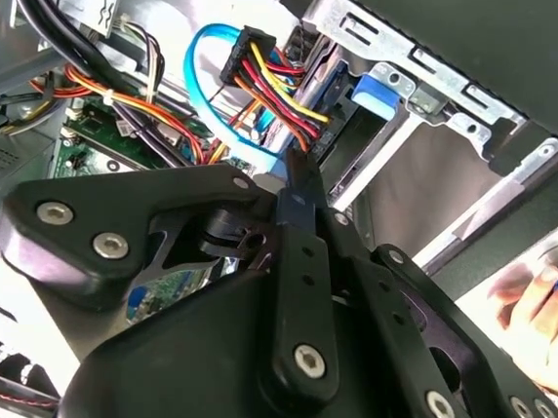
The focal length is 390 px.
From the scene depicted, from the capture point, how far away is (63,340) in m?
0.07

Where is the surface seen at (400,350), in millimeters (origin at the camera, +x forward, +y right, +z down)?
(76, 24, 27)

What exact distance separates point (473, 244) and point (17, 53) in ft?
0.84

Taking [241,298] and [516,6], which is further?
[516,6]

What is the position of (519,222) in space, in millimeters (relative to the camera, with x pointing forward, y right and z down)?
(147, 91, 5)

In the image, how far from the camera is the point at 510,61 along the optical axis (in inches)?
4.52

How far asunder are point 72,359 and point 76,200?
3.2 cm

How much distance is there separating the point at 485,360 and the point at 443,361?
1.3 cm

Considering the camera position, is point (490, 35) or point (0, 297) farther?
point (490, 35)

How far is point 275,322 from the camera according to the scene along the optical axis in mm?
71

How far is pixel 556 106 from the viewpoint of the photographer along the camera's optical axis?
0.396 feet

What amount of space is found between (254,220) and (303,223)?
0.050ft

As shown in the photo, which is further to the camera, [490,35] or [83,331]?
[490,35]

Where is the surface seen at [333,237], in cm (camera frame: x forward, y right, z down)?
(11.6, 1.6, 0.8)

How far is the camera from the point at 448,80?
124 millimetres

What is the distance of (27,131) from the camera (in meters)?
0.34

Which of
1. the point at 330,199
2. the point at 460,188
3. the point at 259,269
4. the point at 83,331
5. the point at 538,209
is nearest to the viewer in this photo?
the point at 83,331

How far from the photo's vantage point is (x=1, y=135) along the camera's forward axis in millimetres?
321

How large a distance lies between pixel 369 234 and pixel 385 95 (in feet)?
0.50

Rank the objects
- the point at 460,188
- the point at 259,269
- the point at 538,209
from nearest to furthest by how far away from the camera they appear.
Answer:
the point at 259,269
the point at 538,209
the point at 460,188

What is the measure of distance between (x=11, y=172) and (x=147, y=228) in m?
0.29

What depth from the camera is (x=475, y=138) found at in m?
0.15

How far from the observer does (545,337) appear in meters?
0.35
